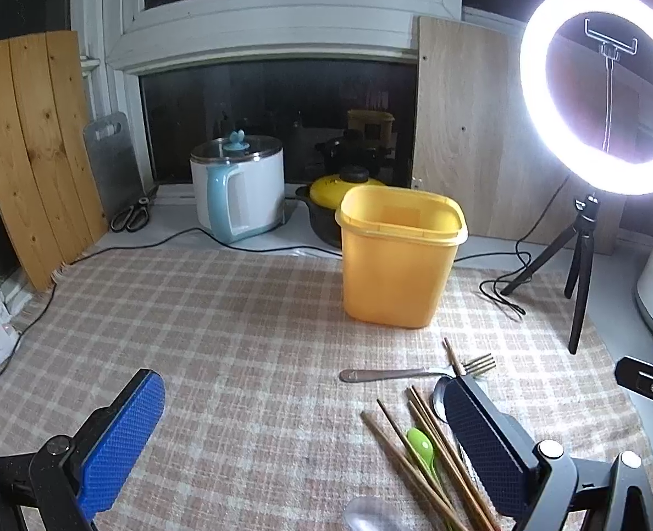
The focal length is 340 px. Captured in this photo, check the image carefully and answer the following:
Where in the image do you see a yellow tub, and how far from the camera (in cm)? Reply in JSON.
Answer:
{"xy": [398, 256], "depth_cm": 34.8}

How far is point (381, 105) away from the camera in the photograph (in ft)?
2.083

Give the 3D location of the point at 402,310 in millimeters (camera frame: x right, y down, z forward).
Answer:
(90, 52, 394)

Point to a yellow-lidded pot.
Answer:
(337,196)

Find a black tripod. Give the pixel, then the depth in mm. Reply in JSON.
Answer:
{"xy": [585, 273], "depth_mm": 354}

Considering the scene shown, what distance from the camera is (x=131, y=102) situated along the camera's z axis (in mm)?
611

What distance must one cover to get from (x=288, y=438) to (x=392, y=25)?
644mm

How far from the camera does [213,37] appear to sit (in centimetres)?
51.4

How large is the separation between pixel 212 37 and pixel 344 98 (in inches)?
11.43

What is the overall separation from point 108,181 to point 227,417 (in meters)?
0.578

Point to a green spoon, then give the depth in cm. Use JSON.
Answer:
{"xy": [422, 446], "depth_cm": 27.1}

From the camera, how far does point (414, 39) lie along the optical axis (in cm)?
49.9

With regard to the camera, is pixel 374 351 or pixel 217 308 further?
pixel 217 308

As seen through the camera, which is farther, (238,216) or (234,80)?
(234,80)

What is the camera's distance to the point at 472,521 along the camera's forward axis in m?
0.207

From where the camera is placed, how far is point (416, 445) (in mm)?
273

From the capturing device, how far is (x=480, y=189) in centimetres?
59.1

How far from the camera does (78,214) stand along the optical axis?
51.6 cm

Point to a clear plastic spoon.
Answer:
[381,526]

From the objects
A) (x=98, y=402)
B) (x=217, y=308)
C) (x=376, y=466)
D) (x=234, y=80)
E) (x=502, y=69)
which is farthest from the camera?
(x=234, y=80)

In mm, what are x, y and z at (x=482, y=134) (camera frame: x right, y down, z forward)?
(290, -241, 544)

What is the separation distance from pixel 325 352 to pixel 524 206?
1.663 feet

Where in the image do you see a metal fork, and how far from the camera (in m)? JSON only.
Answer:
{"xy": [409, 372], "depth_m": 0.350}
